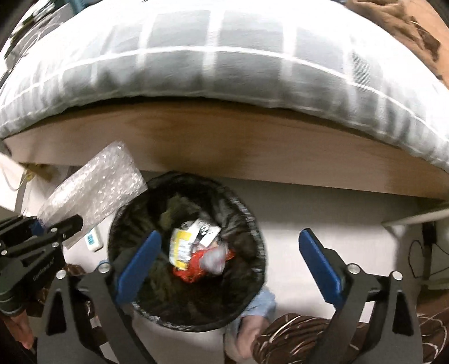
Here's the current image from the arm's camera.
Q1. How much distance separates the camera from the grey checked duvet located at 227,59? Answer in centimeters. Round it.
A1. Around 9cm.

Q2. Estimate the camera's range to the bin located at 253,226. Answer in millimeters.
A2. Around 278mm.

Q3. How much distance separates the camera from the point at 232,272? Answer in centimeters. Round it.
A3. Around 34cm.

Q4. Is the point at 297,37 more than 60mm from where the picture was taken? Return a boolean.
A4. True

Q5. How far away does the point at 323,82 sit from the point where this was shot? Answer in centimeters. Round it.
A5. Around 10cm.

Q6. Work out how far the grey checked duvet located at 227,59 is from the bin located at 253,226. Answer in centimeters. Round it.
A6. Around 24cm.

